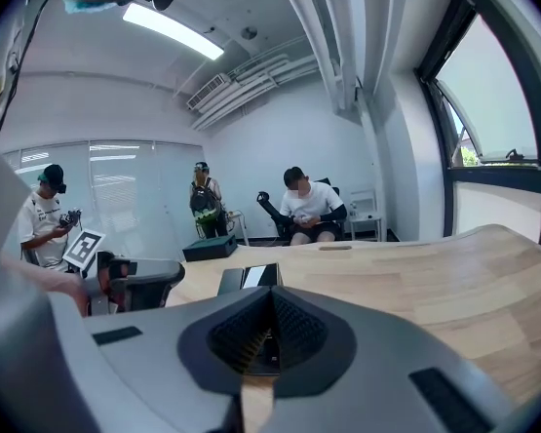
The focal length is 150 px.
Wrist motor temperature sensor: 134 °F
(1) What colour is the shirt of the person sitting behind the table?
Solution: The seated person's shirt is white.
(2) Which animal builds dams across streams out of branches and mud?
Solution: Beavers build dams across streams out of branches and mud.
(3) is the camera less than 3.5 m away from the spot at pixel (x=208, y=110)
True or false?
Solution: true
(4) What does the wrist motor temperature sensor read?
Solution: 134 °F
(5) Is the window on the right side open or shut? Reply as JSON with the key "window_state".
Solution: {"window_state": "open"}
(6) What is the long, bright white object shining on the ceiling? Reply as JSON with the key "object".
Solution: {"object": "ceiling light"}
